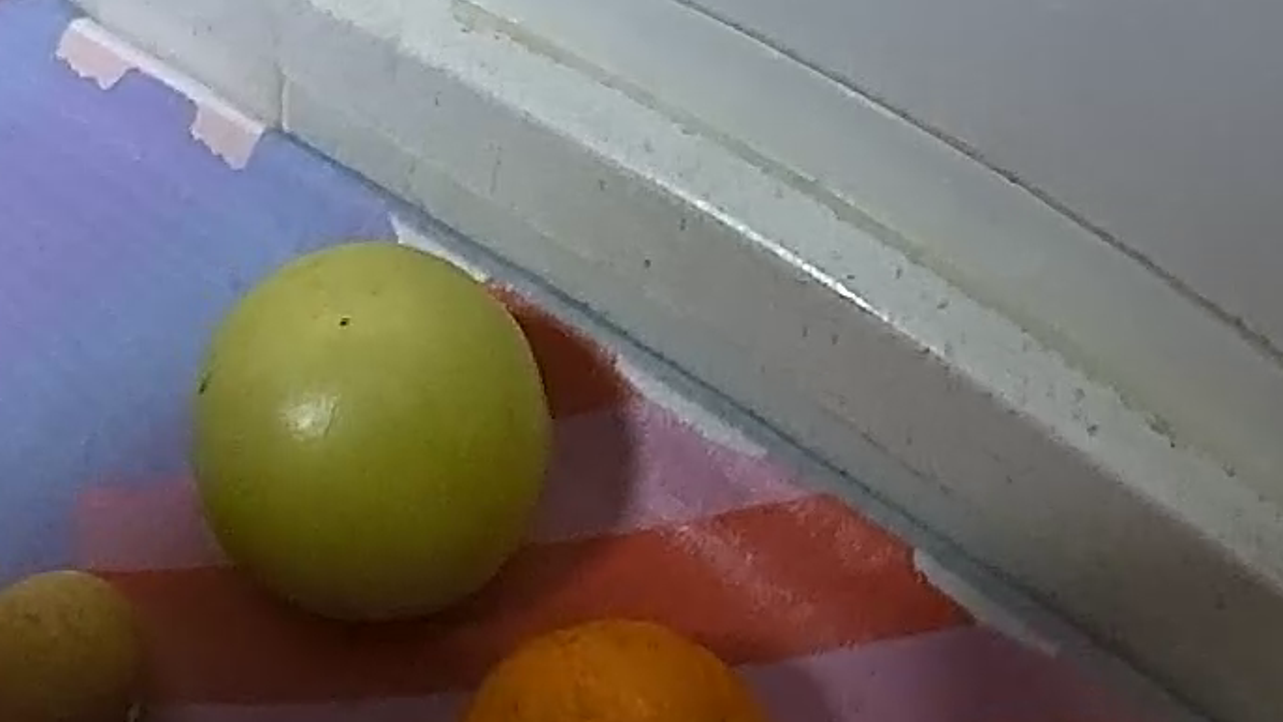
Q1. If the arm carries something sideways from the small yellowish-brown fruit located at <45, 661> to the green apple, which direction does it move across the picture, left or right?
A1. right

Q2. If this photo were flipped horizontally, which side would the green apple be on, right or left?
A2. right

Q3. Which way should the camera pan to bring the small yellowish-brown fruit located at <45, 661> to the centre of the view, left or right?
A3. left

